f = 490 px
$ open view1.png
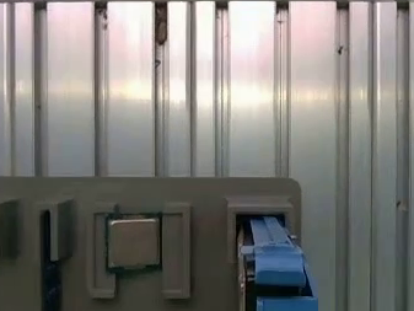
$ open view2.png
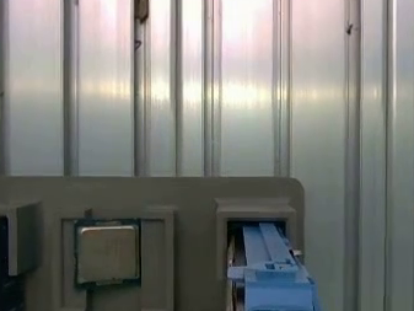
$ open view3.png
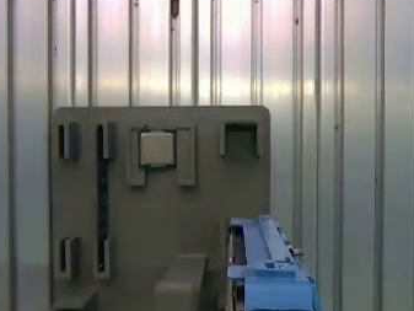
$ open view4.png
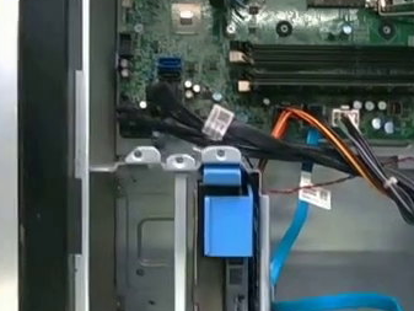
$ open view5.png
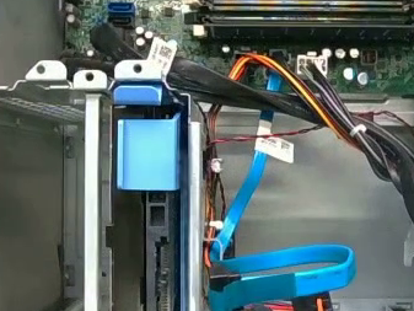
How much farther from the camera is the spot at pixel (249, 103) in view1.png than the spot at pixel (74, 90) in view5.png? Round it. 12 cm
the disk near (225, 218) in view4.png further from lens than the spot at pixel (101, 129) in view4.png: nope
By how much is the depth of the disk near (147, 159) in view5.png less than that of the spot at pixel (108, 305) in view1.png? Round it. 13 cm
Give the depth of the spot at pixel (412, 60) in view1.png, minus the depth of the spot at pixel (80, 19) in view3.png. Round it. -17 cm
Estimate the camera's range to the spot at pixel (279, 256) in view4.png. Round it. 30 cm
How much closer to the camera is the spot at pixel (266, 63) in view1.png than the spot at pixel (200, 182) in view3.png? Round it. 15 cm
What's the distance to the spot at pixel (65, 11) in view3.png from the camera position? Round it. 49 cm
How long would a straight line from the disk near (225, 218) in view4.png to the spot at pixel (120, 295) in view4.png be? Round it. 19 cm
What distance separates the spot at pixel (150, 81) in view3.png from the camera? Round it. 48 cm
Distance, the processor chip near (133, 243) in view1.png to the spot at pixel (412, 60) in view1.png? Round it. 22 cm
